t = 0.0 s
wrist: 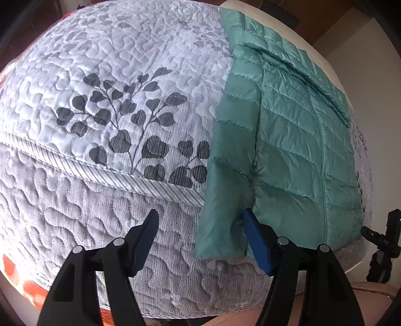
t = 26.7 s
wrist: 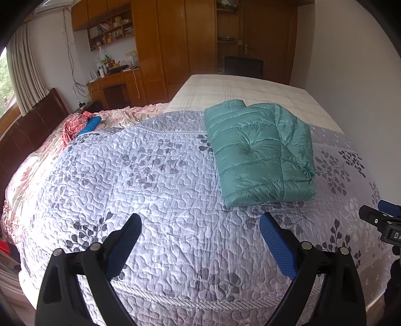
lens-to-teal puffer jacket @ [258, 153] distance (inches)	12
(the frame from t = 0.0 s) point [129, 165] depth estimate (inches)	6
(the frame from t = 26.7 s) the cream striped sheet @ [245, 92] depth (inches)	31
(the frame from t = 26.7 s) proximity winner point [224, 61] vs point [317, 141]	point [317, 141]
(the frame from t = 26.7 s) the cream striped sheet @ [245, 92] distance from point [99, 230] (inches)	37
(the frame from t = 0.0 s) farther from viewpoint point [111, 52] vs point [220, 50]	point [220, 50]
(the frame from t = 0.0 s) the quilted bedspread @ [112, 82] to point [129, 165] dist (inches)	5
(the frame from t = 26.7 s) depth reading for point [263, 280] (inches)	9
